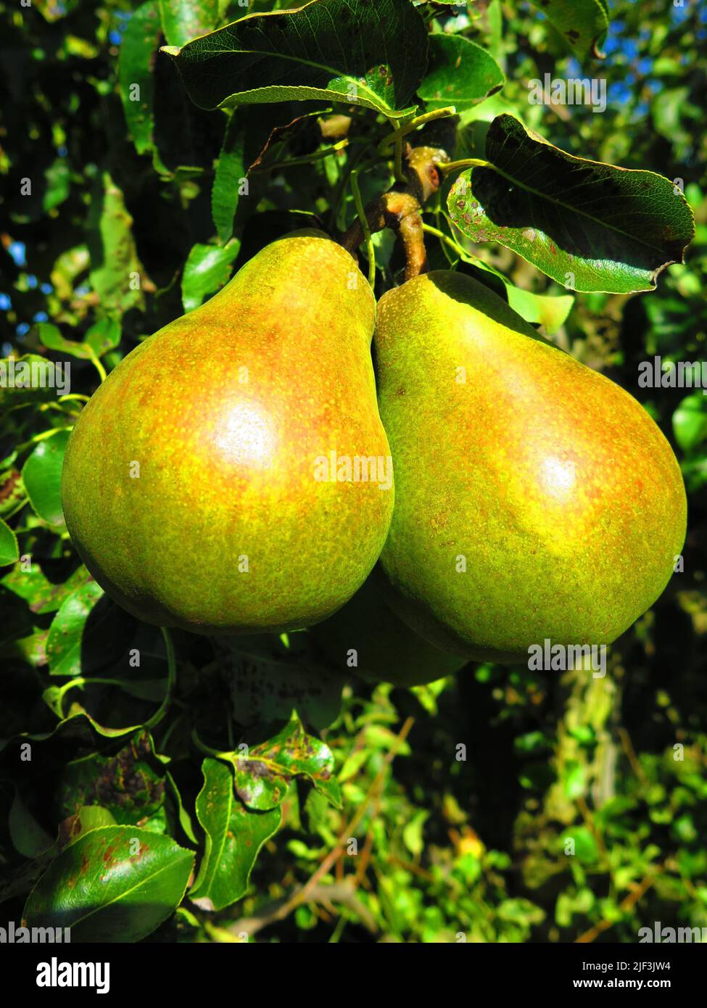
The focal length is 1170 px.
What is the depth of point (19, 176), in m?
0.506
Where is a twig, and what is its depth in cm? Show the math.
Pixel: (329, 858)
Opposite edges: (252, 933), (413, 720)
Size in the image = sqrt((413 - 252)^2 + (933 - 720)^2) = 267 px
Real size ≈ 11.9 cm
Depth = focal length * real size / size in the image = 1170 * 11.9 / 267 = 52.1 cm
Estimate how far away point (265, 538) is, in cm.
25.8
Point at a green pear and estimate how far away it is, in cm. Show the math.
Pixel: (241, 452)
Opposite edges: (162, 624), (335, 243)
Size in the image = sqrt((335 - 162)^2 + (624 - 243)^2) = 418 px
Real size ≈ 9.4 cm
Depth = focal length * real size / size in the image = 1170 * 9.4 / 418 = 26.3 cm
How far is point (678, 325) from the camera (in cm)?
56.2
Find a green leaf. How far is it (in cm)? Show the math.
Pixel: (571, 212)
Opposite edges: (460, 175), (681, 250)
Size in the image = sqrt((681 - 460)^2 + (250 - 175)^2) = 233 px
Real size ≈ 5.8 cm
Depth = focal length * real size / size in the image = 1170 * 5.8 / 233 = 29.1 cm
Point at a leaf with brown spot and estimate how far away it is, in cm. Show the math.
Pixel: (111, 886)
Opposite edges: (22, 914), (191, 860)
Size in the image = sqrt((191 - 22)^2 + (914 - 860)^2) = 177 px
Real size ≈ 4.2 cm
Depth = focal length * real size / size in the image = 1170 * 4.2 / 177 = 27.8 cm
